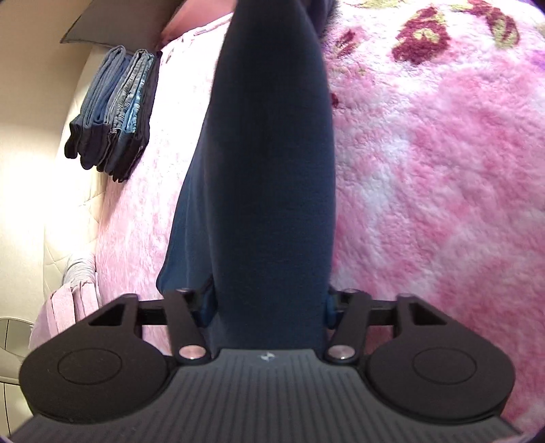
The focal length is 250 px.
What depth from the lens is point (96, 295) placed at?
703 mm

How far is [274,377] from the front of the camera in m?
0.05

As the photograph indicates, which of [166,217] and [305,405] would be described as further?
[166,217]

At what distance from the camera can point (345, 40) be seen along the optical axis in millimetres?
159

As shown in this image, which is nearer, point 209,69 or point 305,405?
point 305,405

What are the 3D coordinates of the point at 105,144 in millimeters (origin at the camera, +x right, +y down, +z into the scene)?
(-409, -210, 522)

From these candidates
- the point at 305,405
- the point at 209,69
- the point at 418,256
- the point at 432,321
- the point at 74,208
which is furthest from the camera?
the point at 74,208

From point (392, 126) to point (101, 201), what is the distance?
1.13 m

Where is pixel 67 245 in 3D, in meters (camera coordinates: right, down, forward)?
(-0.964, 0.082, 0.950)

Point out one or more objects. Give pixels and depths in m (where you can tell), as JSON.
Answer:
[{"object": "dark blue garment", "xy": [269, 170]}, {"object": "cream quilted headboard", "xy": [74, 227], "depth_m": 0.928}, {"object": "pink fluffy blanket", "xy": [426, 177], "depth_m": 0.113}]

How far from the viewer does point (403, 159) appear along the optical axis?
0.404 ft

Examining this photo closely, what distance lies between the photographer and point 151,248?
42.2 cm

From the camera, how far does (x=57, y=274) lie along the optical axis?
3.257 feet

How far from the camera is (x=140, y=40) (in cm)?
67.2

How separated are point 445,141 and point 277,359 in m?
0.13

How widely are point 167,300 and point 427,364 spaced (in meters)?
0.09

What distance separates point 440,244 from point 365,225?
45 mm

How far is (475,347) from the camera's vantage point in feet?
0.17
